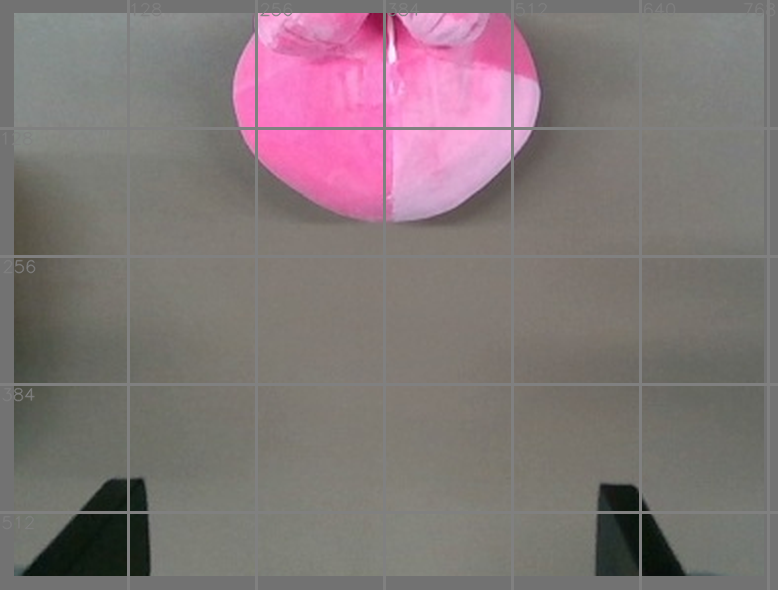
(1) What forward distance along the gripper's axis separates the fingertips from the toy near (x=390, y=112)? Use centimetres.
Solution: 25.5 centimetres
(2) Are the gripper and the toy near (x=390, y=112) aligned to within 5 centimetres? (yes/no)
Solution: No
